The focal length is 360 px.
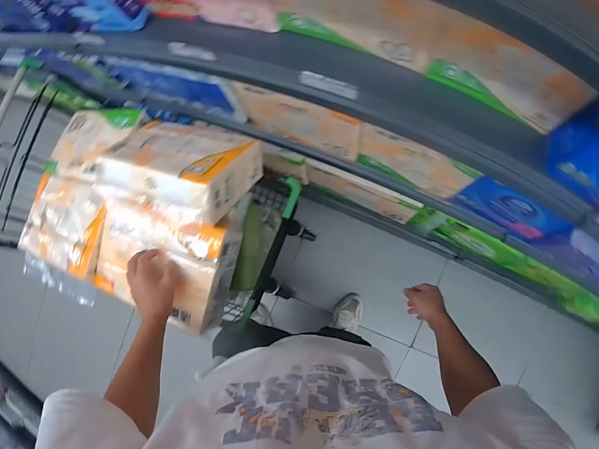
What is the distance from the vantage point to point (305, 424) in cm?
26.9

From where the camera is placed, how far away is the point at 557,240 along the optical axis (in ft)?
2.355

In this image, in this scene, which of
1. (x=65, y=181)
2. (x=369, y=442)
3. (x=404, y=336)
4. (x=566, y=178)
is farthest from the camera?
(x=404, y=336)

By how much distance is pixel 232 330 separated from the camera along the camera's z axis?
2.433ft

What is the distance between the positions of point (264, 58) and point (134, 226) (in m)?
0.404

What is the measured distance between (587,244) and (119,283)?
101.2 cm

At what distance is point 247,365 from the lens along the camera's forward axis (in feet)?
1.271

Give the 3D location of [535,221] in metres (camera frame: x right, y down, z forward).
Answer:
(0.575, -0.017, 0.720)

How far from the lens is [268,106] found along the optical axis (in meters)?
0.807

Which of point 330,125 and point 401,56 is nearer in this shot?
point 401,56

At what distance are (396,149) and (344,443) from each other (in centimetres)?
63.9

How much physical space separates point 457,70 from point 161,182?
1.790 feet

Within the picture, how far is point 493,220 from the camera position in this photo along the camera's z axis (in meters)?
0.851

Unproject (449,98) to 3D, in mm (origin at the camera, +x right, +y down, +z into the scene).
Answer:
(269, -226, 562)

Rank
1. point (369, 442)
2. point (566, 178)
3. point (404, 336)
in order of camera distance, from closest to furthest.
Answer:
point (369, 442)
point (566, 178)
point (404, 336)

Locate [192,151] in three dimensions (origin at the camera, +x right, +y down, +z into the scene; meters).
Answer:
(-0.196, -0.138, 0.627)

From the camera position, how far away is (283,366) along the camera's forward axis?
14.63 inches

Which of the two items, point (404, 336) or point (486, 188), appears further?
point (404, 336)

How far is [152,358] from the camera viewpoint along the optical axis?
1.492ft

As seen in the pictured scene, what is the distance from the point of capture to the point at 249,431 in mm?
243

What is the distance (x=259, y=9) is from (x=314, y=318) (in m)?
1.133

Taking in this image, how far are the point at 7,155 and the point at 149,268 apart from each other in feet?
1.860
